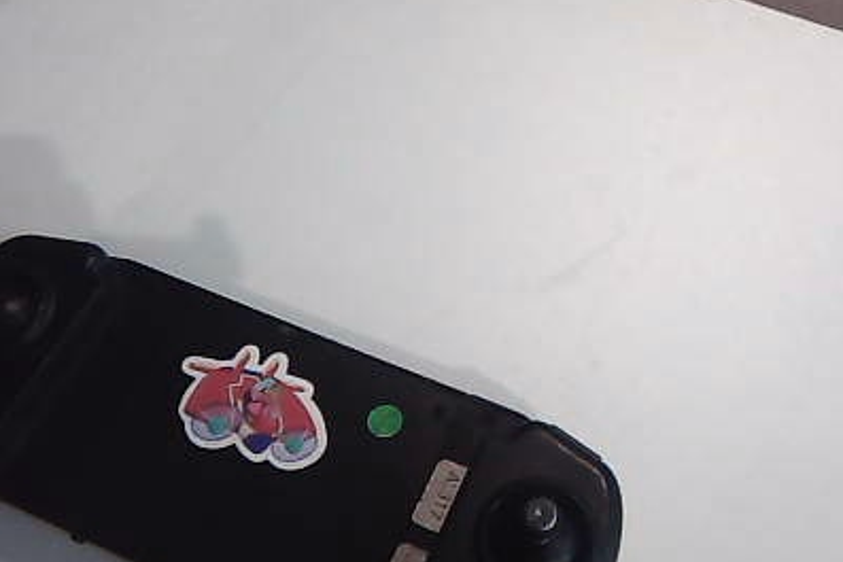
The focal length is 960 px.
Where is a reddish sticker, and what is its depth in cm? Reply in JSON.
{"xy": [245, 404], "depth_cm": 27.1}
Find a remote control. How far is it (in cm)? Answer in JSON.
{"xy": [419, 531], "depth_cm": 25.1}
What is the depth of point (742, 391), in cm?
29.0
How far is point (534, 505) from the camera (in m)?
0.239
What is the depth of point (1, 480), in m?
0.264
